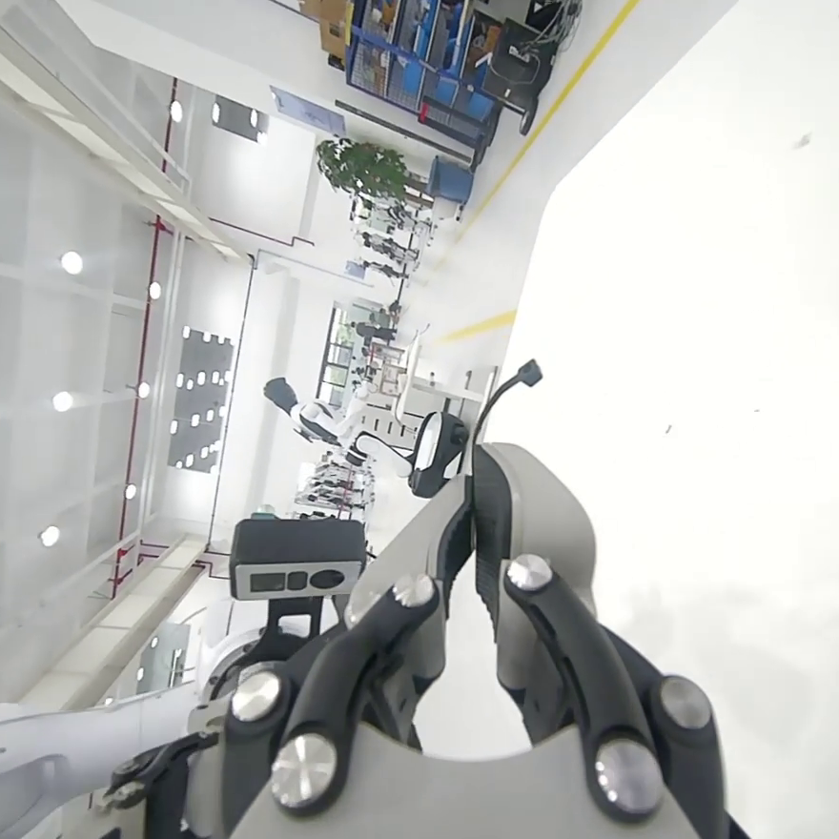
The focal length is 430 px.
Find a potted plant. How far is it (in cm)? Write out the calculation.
Position in the image: (363, 169)
Edges: (317, 159), (416, 179)
Size in the image = √((416 − 317)² + (179 − 159)²) = 101 px
Actual size ≈ 109.8 cm
Depth = focal length × actual size ÷ size in the image = 430 × 109.8 ÷ 101 = 467.5 cm
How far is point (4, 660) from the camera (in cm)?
469.1
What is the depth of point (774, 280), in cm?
28.1
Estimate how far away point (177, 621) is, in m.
6.065
